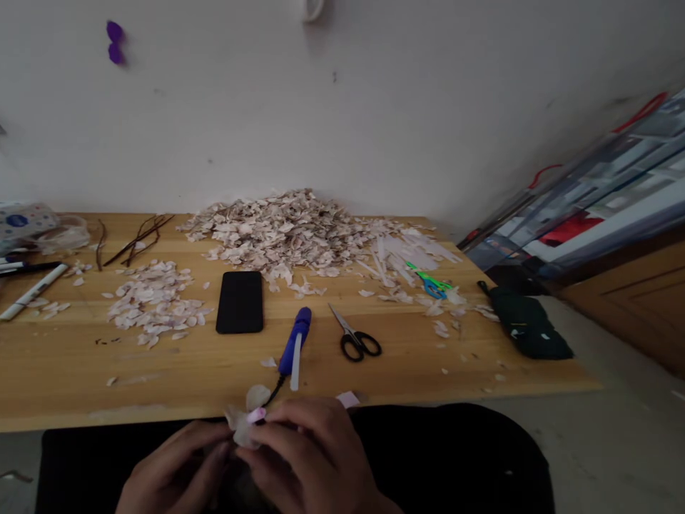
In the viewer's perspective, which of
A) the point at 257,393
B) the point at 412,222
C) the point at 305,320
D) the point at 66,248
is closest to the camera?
the point at 257,393

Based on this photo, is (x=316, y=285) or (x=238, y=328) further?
(x=316, y=285)

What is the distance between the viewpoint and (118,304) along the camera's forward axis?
319mm

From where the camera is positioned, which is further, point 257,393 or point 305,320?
point 305,320

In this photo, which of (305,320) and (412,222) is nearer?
(305,320)

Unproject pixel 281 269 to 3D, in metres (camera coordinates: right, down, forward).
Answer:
(-0.131, 0.035, 0.466)

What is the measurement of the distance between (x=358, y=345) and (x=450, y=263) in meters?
0.377

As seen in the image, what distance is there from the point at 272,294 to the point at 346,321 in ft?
0.501

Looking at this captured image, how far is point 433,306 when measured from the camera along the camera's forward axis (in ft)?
1.689

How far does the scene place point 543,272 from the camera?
1.788 meters

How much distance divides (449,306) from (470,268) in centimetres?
18.0

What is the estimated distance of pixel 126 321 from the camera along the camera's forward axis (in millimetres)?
303

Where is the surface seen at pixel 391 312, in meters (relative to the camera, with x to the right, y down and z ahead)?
(0.087, 0.140, 0.474)

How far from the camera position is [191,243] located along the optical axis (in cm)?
47.6

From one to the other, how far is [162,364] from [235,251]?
11.82 inches

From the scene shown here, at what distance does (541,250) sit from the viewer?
1929mm

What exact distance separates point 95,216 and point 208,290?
0.454 meters

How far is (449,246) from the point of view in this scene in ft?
2.341

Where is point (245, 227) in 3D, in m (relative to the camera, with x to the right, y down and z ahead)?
(-0.216, -0.087, 0.468)

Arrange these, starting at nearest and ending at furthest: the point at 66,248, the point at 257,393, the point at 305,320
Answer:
the point at 257,393 → the point at 305,320 → the point at 66,248

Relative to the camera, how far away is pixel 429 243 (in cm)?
69.4

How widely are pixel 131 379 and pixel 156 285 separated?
7.78 inches

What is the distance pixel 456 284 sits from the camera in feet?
1.942
